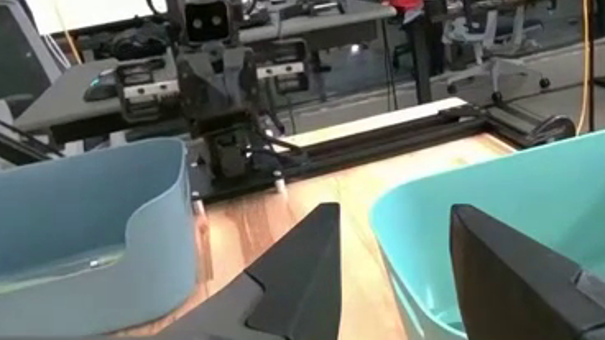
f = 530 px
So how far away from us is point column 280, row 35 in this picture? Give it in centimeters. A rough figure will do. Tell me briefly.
109 cm from the camera.
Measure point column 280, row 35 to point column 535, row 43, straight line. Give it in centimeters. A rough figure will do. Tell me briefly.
My estimate is 289 cm.
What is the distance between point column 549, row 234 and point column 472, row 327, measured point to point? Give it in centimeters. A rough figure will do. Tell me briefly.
It's about 39 cm.
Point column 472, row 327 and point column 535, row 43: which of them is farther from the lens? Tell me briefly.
Point column 535, row 43, by depth.
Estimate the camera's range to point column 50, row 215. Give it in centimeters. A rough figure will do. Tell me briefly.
Estimated at 62 cm.
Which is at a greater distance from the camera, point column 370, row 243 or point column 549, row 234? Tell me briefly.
Point column 370, row 243 lies farther out.
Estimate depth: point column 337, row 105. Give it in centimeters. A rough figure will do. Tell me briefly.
That's 361 cm.
